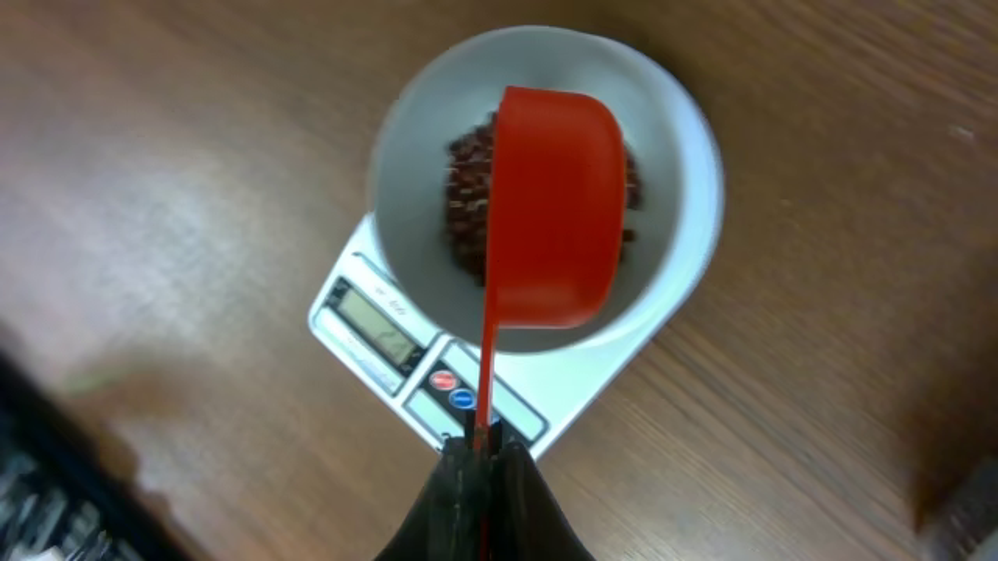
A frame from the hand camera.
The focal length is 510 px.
Along the tool axis, the scoop sits beyond the tool tip by 2.9 cm.
Along the tool axis, the scale seen at (414, 363) sits beyond the tool tip by 16.4 cm.
Along the tool axis, the bowl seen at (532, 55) sits beyond the tool tip by 13.8 cm.
Along the tool axis, the display sits beyond the tool tip by 18.1 cm.
